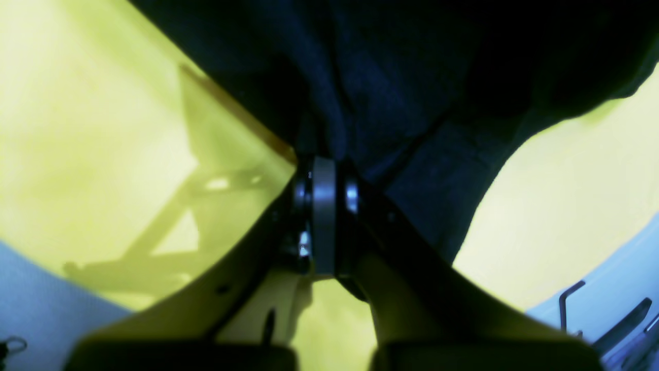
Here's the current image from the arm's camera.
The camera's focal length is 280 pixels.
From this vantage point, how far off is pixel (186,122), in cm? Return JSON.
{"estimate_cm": 10.1}

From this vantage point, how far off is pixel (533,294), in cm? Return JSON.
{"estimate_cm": 26.1}

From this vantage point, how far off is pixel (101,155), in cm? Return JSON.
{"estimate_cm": 9.9}

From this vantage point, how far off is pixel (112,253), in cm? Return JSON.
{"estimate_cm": 11.8}

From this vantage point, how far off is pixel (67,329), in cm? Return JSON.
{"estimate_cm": 12.9}

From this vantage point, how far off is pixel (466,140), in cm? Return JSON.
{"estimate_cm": 14.2}

